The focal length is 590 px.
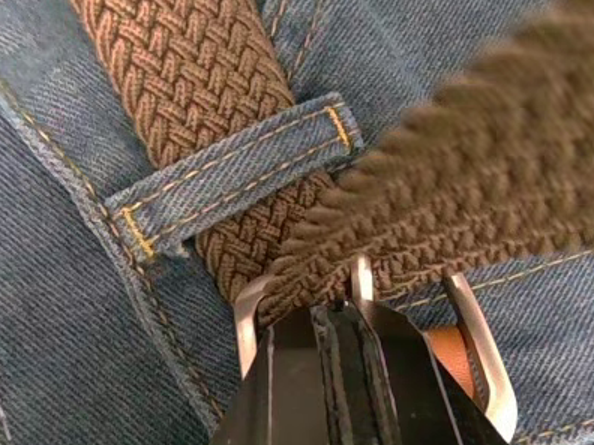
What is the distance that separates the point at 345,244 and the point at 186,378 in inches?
1.39

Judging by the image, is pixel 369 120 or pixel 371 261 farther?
pixel 369 120

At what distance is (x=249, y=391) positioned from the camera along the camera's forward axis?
0.222 feet

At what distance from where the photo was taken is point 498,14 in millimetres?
131

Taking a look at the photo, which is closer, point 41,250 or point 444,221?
point 444,221

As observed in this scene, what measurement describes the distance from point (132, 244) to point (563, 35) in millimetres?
73

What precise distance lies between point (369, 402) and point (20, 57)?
0.304ft

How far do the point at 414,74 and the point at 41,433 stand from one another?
9.6 centimetres

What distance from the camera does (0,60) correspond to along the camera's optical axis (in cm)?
11.3

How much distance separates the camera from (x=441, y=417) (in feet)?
0.21

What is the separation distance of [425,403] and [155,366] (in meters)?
0.05

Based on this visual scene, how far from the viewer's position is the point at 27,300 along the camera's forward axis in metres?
0.10

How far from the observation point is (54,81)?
4.43 inches

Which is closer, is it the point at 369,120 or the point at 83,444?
the point at 83,444

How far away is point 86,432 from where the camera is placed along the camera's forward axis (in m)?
0.09

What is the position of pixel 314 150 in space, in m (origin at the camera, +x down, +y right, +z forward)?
(-0.012, 0.003, 0.104)

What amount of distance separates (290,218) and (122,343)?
1.41 inches

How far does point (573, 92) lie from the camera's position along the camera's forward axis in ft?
0.26

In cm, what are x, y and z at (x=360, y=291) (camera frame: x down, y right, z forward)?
(1.0, 0.9, 8.4)

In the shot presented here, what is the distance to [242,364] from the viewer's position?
0.08 metres

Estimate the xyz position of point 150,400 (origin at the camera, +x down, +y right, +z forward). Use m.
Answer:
(0.030, -0.024, 0.096)
